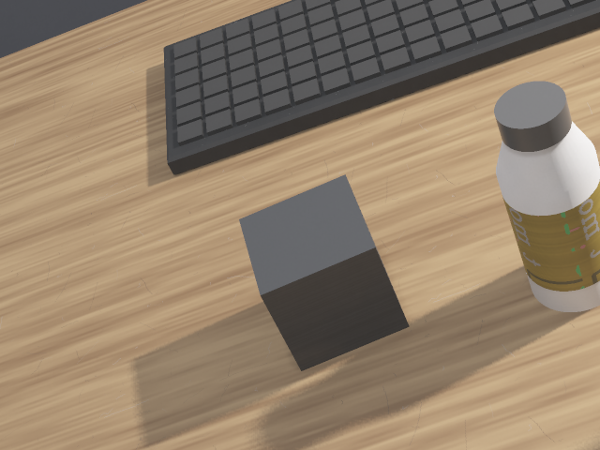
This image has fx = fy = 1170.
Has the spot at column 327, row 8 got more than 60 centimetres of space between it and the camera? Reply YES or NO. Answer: YES.
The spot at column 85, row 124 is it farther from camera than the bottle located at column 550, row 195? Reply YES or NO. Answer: YES.
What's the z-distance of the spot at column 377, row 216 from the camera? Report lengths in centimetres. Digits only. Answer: 63.3
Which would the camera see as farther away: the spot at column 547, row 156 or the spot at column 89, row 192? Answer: spot at column 89, row 192
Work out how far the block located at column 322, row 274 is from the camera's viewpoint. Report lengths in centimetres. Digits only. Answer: 53.6
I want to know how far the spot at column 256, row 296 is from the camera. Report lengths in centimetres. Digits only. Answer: 62.1
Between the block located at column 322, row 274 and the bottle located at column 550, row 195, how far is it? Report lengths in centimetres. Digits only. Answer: 11.1
